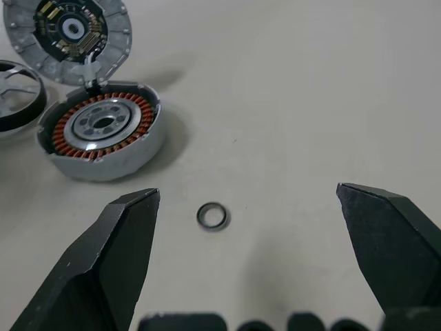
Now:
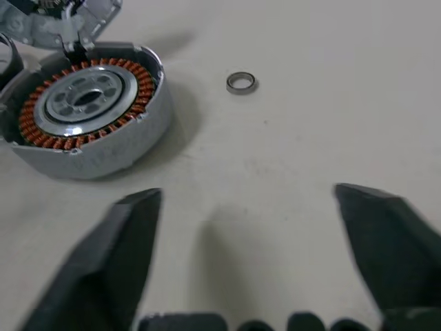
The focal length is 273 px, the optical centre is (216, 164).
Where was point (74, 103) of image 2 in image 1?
[93, 126]
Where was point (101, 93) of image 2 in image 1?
[114, 119]
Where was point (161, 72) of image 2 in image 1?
[159, 104]
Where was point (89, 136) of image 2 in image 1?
[106, 149]
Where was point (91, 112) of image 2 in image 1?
[107, 132]
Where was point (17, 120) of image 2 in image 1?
[51, 138]
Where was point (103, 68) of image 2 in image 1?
[115, 100]
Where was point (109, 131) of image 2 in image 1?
[121, 146]
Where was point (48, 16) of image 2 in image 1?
[75, 62]
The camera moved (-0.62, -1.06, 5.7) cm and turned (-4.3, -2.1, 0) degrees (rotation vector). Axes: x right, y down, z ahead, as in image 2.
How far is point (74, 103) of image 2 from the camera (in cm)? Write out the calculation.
Match in image 1: (93, 126)
Lens distortion: small
Corrected for the turn = (93, 126) rotated by (4.3, 2.1, 0) degrees = (103, 106)
Disparity in x = 103 - 74 = 29 px
Pixels from centre = 103 - 216 = -113 px
Depth = (focal length * move right - pixels from centre * move ahead) / disparity = (273 * (-0.62) - (-113) * 5.7) / 29 = (-169.26 - (-644.1)) / 29 = 474.84 / 29 = 16.4 cm
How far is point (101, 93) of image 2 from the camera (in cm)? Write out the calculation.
Match in image 1: (114, 119)
Lens distortion: small
Corrected for the turn = (114, 119) rotated by (4.3, 2.1, 0) degrees = (124, 98)
Disparity in x = 124 - 101 = 23 px
Pixels from centre = 124 - 216 = -92 px
Depth = (focal length * move right - pixels from centre * move ahead) / disparity = (273 * (-0.62) - (-92) * 5.7) / 23 = (-169.26 - (-524.4)) / 23 = 355.14 / 23 = 15.4 cm
